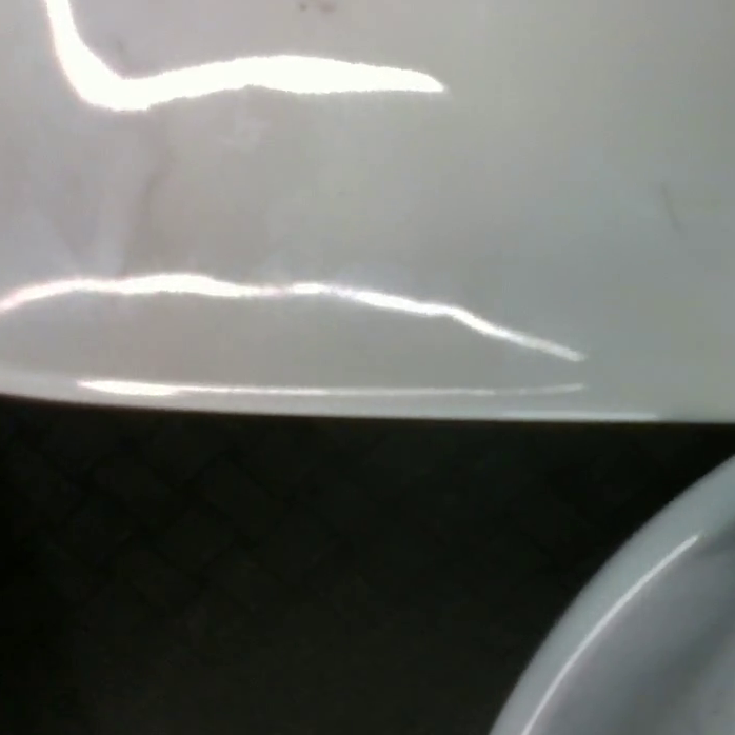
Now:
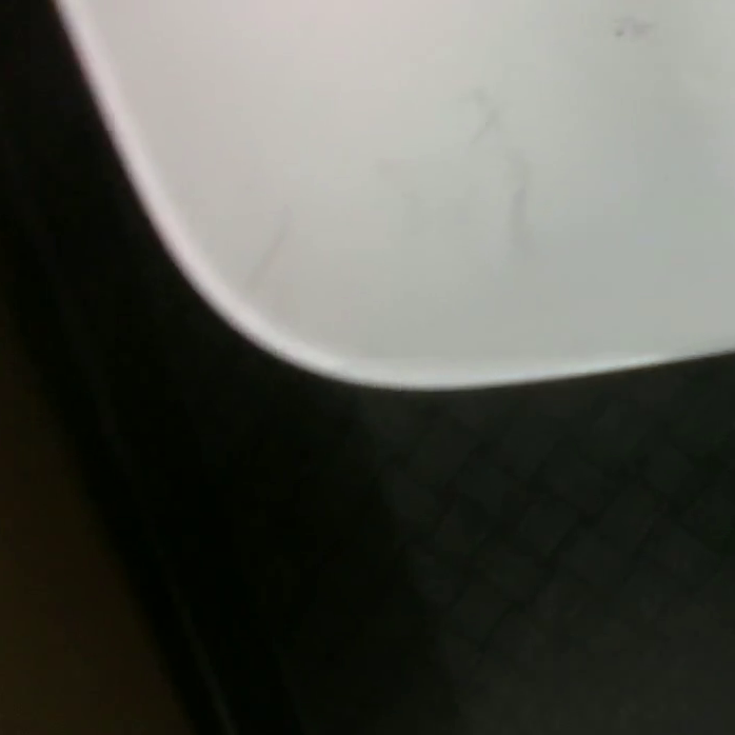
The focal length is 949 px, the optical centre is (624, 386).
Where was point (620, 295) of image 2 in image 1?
[298, 310]
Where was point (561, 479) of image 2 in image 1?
[220, 493]
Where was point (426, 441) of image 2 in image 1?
[62, 423]
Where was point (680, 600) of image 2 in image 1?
[345, 641]
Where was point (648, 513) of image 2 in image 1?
[316, 546]
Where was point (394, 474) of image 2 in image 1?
[21, 451]
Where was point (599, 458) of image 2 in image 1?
[265, 479]
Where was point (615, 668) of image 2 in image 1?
[267, 696]
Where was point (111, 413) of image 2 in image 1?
out of view
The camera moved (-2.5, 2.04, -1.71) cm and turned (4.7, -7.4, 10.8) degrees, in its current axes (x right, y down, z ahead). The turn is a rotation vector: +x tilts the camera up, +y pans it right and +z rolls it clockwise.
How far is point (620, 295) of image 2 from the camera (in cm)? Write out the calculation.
In image 1: (298, 310)
Lens distortion: small
With the camera's turn undone = (298, 310) rotated by (-4.7, 7.4, -10.8) degrees = (429, 438)
Shift in x = 429 - 620 = -191 px
Pixels from centre = 429 - 624 = -195 px
Depth = (focal length × move right - pixels from centre × move ahead) / shift = (949 × (-2.5) - (-195) × (-1.71)) / (-191) = (-2372.5 - 333.45) / (-191) = -2705.95 / (-191) = 14.2 cm
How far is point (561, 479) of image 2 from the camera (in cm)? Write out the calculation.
In image 1: (220, 493)
Lens distortion: small
With the camera's turn undone = (220, 493) rotated by (-4.7, 7.4, -10.8) degrees = (385, 627)
Shift in x = 385 - 561 = -176 px
Pixels from centre = 385 - 624 = -239 px
Depth = (focal length × move right - pixels from centre × move ahead) / shift = (949 × (-2.5) - (-239) × (-1.71)) / (-176) = (-2372.5 - 408.69) / (-176) = -2781.19 / (-176) = 15.8 cm
